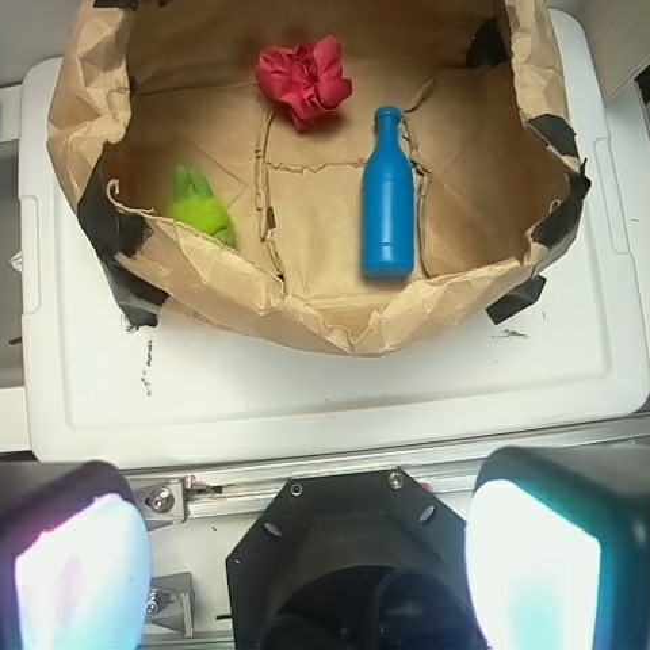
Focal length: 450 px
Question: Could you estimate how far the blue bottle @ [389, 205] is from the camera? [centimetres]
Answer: The blue bottle @ [389, 205] sits about 27.1 cm away.

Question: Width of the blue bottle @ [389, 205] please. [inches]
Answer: Around 1.3 in, I'd say.

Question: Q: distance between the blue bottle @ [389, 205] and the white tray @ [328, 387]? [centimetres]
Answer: I get 12.0 cm.

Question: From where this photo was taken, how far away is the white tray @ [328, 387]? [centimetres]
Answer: Maybe 29.0 cm.

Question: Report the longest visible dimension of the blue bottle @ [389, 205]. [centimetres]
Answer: 11.3 cm or so.

